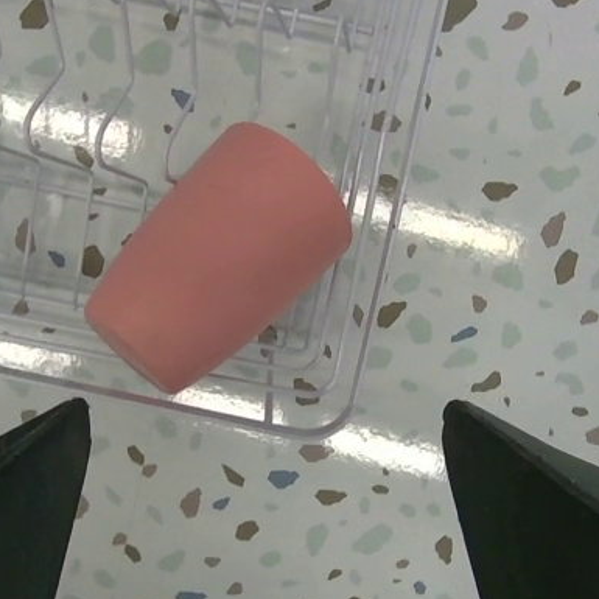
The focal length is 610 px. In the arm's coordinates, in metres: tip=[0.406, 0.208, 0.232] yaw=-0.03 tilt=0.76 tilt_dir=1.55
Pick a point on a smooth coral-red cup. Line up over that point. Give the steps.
Smooth coral-red cup: at (220, 257)
Spot straight below the gripper: (272, 328)
Gap right in the image ≈ -0.020 m
Gap up in the image ≈ 0.040 m
Image right, in the arm's axes = (cos(yaw), sin(yaw)) = (cos(-0.03), sin(-0.03)) = (1.000, -0.030)
Image up, in the arm's axes = (-sin(yaw), cos(yaw)) = (0.030, 1.000)
Move = gap right * image right + gap up * image up = -0.020 * (1.000, -0.030) + 0.040 * (0.030, 1.000) = (-0.019, 0.041) m
New position = tip + move = (0.406, 0.208) + (-0.019, 0.041) = (0.387, 0.249) m
Distance to move = sqrt((-0.019)^2 + 0.041^2) = 0.045 m
Already lined up (within 0.02 m)? 0.045 >= 0.02, so no
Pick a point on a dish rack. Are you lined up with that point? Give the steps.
Dish rack: at (42, 133)
Spot straight below the gripper: (272, 328)
Gap right in the image ≈ -0.130 m
Gap up in the image ≈ 0.112 m
Image right, in the arm's axes = (cos(yaw), sin(yaw)) = (cos(-0.03), sin(-0.03)) = (1.000, -0.030)
Image up, in the arm's axes = (-sin(yaw), cos(yaw)) = (0.030, 1.000)
Move = gap right * image right + gap up * image up = -0.130 * (1.000, -0.030) + 0.112 * (0.030, 1.000) = (-0.127, 0.116) m
New position = tip + move = (0.406, 0.208) + (-0.127, 0.116) = (0.279, 0.324) m
Distance to move = sqrt((-0.127)^2 + 0.116^2) = 0.172 m
Lined up (within 0.02 m)? 0.172 >= 0.02, so no
